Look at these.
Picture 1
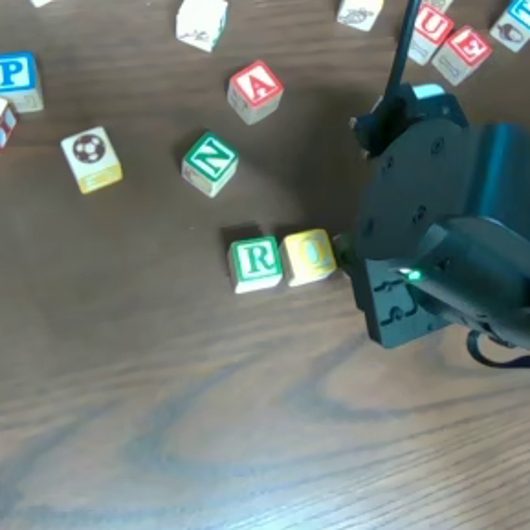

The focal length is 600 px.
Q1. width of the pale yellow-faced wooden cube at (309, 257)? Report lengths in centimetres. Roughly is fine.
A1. 3 centimetres

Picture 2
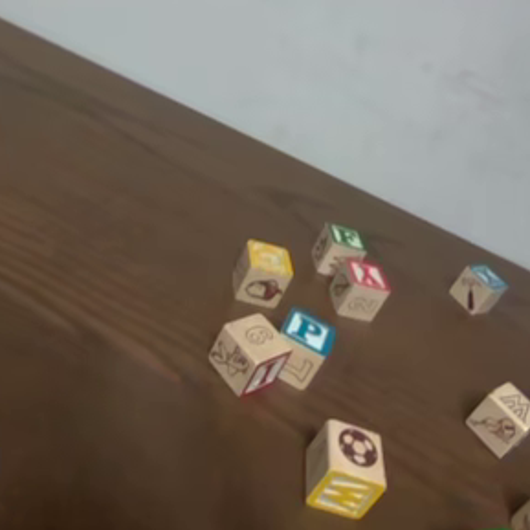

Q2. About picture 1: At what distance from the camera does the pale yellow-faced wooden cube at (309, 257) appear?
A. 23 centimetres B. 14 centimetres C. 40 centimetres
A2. C

